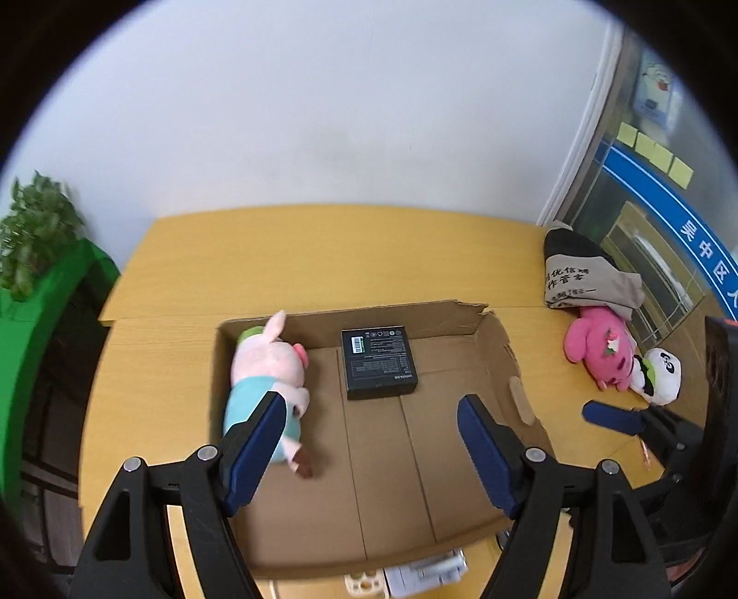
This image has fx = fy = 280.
Q: please estimate depth for the spot at (x=272, y=137)
A rough figure will do.
A: Around 0.57 m
Q: From the camera, how far is the spot at (x=541, y=355)? A rough figure will do.
A: Around 0.52 m
Q: Is the spot at (x=384, y=103) further back in the scene than the spot at (x=294, y=466)? Write 1 for yes and 0 for no.
A: 1
